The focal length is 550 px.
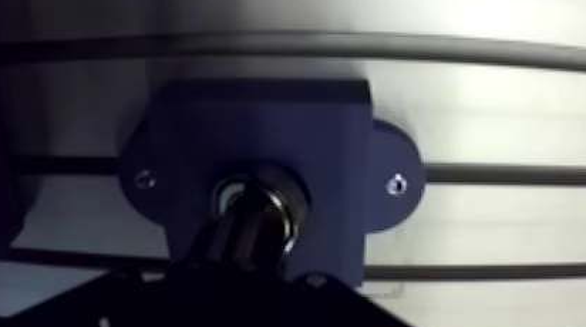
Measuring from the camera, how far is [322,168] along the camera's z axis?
0.600 feet

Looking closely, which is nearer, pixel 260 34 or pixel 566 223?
pixel 260 34

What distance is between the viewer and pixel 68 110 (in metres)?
0.21

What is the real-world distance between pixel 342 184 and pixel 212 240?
5.1cm

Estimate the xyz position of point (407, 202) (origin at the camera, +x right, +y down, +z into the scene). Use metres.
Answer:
(0.043, 0.015, 0.203)

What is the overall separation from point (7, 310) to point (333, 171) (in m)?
0.21

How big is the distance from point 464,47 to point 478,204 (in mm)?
65

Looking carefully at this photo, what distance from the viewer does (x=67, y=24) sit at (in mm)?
192

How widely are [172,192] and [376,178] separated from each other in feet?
0.24

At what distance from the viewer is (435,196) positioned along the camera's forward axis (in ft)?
0.70

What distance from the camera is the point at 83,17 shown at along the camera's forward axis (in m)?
0.19

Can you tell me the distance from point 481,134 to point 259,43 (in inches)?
3.54

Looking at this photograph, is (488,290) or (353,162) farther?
(488,290)

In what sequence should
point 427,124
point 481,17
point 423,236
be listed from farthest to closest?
point 423,236 > point 427,124 > point 481,17

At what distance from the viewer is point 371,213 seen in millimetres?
206

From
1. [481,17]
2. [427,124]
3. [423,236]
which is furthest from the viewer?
[423,236]

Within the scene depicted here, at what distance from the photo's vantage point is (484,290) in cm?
23.3

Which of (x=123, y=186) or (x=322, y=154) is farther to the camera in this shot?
(x=123, y=186)

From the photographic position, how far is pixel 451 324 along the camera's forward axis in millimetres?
243

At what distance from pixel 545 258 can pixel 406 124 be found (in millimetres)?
93

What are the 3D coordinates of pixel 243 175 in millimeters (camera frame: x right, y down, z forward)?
(-16, 4, 180)

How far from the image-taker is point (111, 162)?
223mm

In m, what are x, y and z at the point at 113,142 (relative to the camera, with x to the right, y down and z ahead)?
(-0.073, -0.008, 0.213)
